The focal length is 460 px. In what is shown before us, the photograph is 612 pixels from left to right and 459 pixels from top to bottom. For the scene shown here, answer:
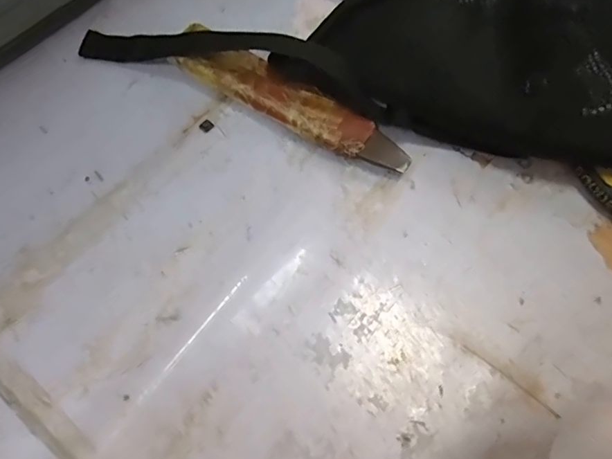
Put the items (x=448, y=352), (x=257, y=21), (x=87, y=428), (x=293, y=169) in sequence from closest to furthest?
(x=87, y=428) → (x=448, y=352) → (x=293, y=169) → (x=257, y=21)

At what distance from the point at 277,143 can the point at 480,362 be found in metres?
0.192

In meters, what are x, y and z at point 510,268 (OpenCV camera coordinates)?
(0.131, 0.025, 0.298)

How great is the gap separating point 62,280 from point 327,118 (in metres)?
0.196

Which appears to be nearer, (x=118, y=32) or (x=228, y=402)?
(x=228, y=402)

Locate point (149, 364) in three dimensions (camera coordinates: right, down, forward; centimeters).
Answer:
(-9.0, 7.7, 26.5)

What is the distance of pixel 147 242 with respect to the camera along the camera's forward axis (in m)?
0.294

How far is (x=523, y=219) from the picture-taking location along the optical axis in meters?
0.310

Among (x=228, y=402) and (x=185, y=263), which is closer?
(x=228, y=402)

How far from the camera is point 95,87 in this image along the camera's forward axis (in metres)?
0.334

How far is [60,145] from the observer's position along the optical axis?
0.315 meters

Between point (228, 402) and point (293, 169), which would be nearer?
point (228, 402)

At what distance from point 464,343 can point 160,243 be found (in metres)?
0.197

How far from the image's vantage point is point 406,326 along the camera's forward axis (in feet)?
0.918

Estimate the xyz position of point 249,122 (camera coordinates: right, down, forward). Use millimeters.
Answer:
(-40, -76, 330)

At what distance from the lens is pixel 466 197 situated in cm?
31.7

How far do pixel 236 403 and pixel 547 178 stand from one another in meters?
0.254

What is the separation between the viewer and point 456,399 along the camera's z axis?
26.5 centimetres

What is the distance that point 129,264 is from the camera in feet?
0.943

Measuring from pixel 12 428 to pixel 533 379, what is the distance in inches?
11.46

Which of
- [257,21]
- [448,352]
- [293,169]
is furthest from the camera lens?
[257,21]

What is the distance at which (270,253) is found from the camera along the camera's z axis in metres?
0.294
